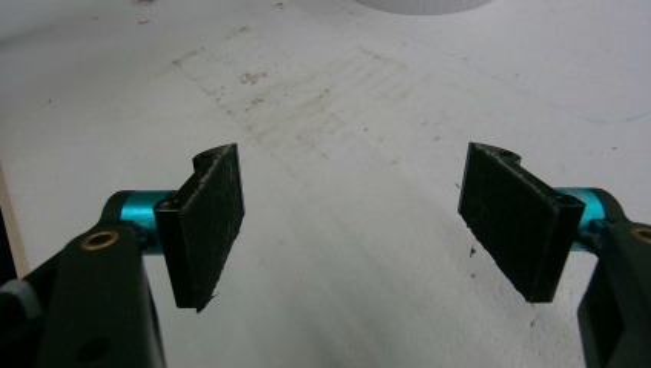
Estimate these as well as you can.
Question: From where this photo was taken, how far away is the point at (97, 204), in cm?
Answer: 19.6 centimeters

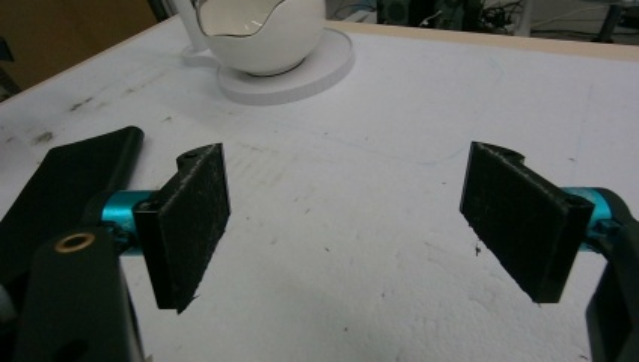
Question: From where this photo was taken, how far away is the point at (593, 64), in cm?
Answer: 29.5 centimeters

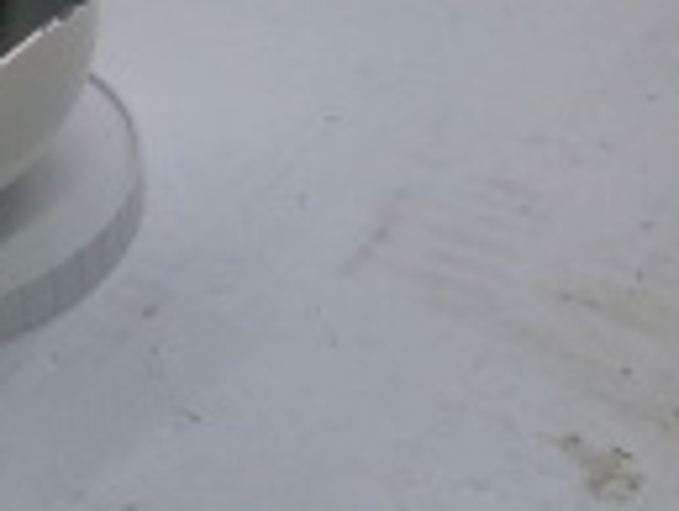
Question: From where this photo was taken, how far away is the point at (134, 345), in cm?
Answer: 29.2 centimeters

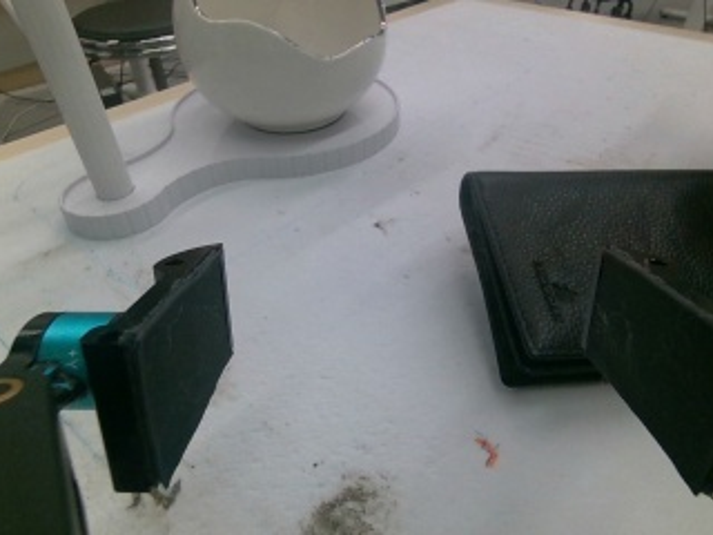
Question: From where this photo was taken, how far away is the point at (357, 130), in cm?
Answer: 33.7 centimeters

